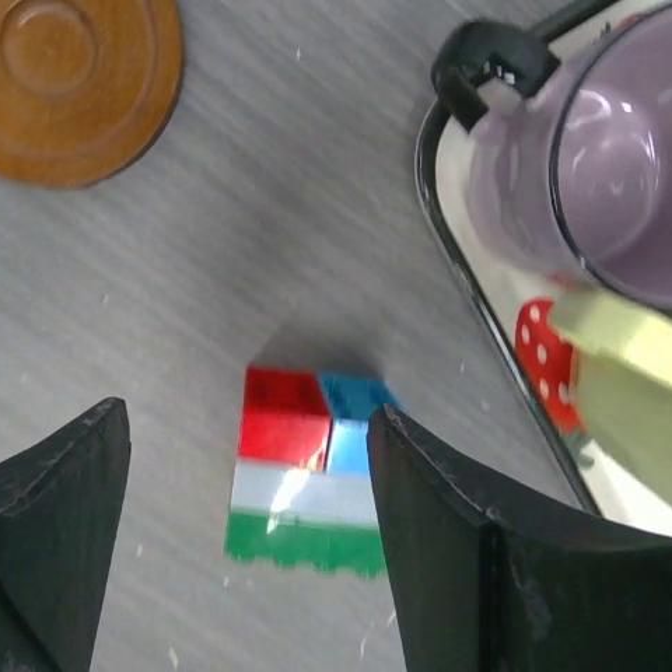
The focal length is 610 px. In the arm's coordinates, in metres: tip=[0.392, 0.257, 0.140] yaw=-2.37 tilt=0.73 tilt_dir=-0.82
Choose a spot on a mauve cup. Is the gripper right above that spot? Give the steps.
Mauve cup: at (660, 185)
Where the gripper would land: (244, 345)
Gap right in the image ≈ 0.177 m
Gap up in the image ≈ 0.070 m
Image right, in the arm's axes = (cos(yaw), sin(yaw)) = (cos(-2.37), sin(-2.37)) = (-0.717, -0.697)
Image up, in the arm's axes = (-sin(yaw), cos(yaw)) = (0.697, -0.717)
Move = gap right · image right + gap up · image up = 0.177 · (-0.717, -0.697) + 0.070 · (0.697, -0.717) = (-0.078, -0.174) m
New position = tip + move = (0.392, 0.257) + (-0.078, -0.174) = (0.314, 0.083) m
Length of the move = √((-0.078)² + (-0.174)²) = 0.191 m
Lined up (within 0.02 m)? 0.191 ≥ 0.02, so no
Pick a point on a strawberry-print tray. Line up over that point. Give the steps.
Strawberry-print tray: at (511, 294)
Where the gripper would land: (244, 345)
Gap right in the image ≈ 0.116 m
Gap up in the image ≈ 0.024 m
Image right, in the arm's axes = (cos(yaw), sin(yaw)) = (cos(-2.37), sin(-2.37)) = (-0.717, -0.697)
Image up, in the arm's axes = (-sin(yaw), cos(yaw)) = (0.697, -0.717)
Move = gap right · image right + gap up · image up = 0.116 · (-0.717, -0.697) + 0.024 · (0.697, -0.717) = (-0.066, -0.098) m
New position = tip + move = (0.392, 0.257) + (-0.066, -0.098) = (0.326, 0.159) m
Length of the move = √((-0.066)² + (-0.098)²) = 0.118 m
Lined up before moving (within 0.02 m)? 0.118 ≥ 0.02, so no
